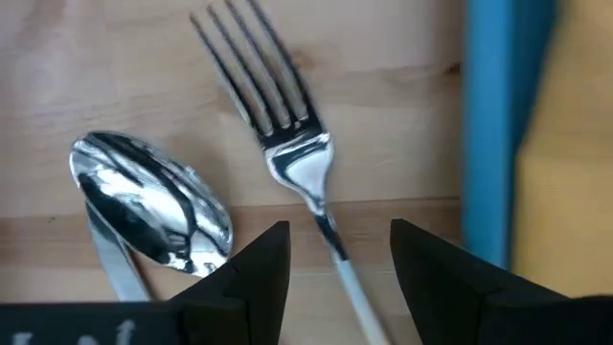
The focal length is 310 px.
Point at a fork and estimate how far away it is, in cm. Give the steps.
Pixel: (294, 140)
Endpoints: (281, 183), (332, 156)
Size in pixels = √((332 − 281)² + (183 − 156)²) = 58 px
Physical size ≈ 2.3 cm
Depth = focal length × physical size / size in pixels = 310 × 2.3 / 58 = 12.3 cm
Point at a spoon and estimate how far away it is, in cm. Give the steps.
Pixel: (156, 202)
Endpoints: (70, 157), (231, 247)
Size in pixels = √((231 − 70)² + (247 − 157)²) = 184 px
Physical size ≈ 7.3 cm
Depth = focal length × physical size / size in pixels = 310 × 7.3 / 184 = 12.3 cm
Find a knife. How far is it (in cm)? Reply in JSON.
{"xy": [122, 273], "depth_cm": 14.1}
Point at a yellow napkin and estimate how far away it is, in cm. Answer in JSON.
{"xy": [562, 234], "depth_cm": 10.4}
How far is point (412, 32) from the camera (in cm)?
11.6
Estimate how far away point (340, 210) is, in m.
0.13
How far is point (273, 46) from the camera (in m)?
0.12
